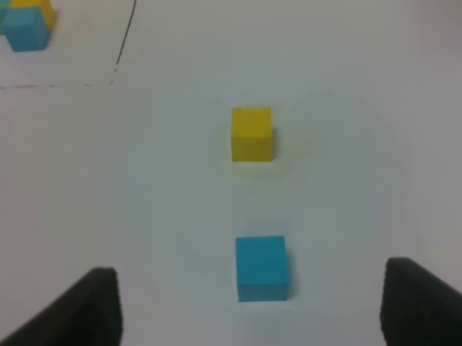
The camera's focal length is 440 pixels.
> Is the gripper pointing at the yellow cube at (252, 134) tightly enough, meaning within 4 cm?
Nope.
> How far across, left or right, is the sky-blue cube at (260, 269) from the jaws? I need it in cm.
Right 2.5 cm.
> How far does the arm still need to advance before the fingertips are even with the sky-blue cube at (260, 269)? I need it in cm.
18.6 cm.
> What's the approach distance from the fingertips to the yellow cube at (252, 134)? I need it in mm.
308 mm.
